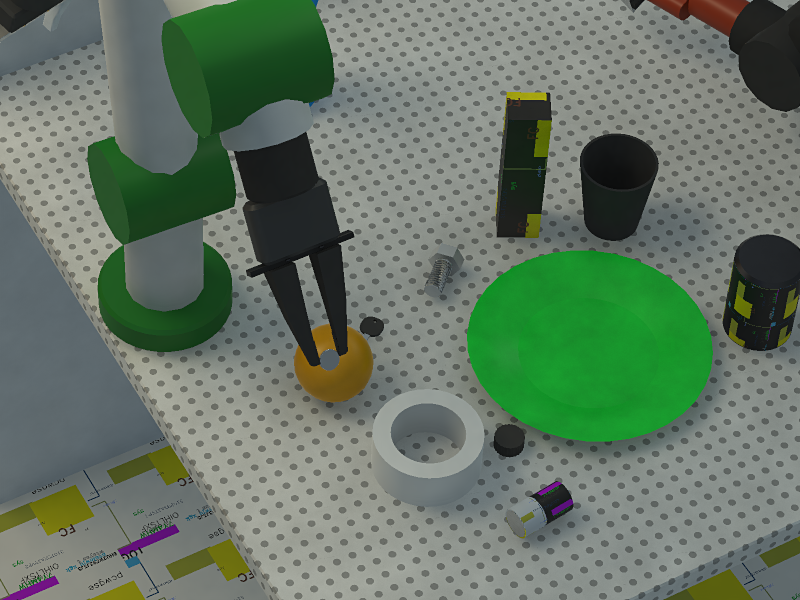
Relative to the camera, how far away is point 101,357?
3829 millimetres

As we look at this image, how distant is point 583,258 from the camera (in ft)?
10.50

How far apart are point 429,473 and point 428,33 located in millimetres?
666

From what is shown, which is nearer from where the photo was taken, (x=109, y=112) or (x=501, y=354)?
(x=501, y=354)

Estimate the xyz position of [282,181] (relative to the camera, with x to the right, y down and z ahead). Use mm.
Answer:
(-102, -103, 2602)

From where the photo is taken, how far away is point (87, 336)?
3.78m

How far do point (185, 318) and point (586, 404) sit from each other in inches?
16.73

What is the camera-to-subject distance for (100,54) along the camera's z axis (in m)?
3.39

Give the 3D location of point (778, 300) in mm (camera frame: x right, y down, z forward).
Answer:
(390, 1, 3082)

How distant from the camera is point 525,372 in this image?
311.3cm

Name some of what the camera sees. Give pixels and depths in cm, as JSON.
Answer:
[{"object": "cap", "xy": [509, 440], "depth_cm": 304.1}, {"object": "box", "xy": [523, 164], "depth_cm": 314.7}]

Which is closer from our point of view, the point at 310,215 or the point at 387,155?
the point at 310,215

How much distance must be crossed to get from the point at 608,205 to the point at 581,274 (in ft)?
0.26

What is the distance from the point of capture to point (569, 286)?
3185mm

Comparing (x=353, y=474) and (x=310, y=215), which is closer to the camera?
(x=310, y=215)

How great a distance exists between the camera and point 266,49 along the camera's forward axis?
8.365 feet

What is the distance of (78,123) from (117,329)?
315 mm

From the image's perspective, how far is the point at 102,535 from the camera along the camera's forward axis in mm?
3917
